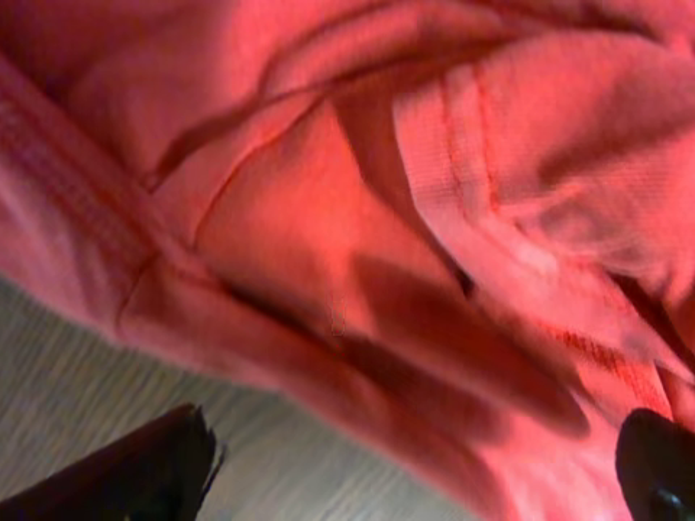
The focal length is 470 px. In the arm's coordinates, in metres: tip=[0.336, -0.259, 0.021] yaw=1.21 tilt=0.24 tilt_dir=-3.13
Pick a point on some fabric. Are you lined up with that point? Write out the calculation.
Fabric: pixel (485, 222)
Going straight down, the gripper lands at: (422, 369)
Error right in the image ≈ 0.014 m
Error up in the image ≈ 0.040 m
Image right, in the arm's axes = (cos(yaw), sin(yaw)) = (cos(1.21), sin(1.21)) = (0.353, 0.936)
Image up, in the arm's axes = (-sin(yaw), cos(yaw)) = (-0.936, 0.353)
Move = error right · image right + error up · image up = 0.014 · (0.353, 0.936) + 0.040 · (-0.936, 0.353) = (-0.032, 0.027) m
Goal = tip + move = (0.336, -0.259) + (-0.032, 0.027) = (0.304, -0.232) m
Distance to move = √((-0.032)² + 0.027²) = 0.042 m
Lined up (within 0.02 m)? 0.042 ≥ 0.02, so no
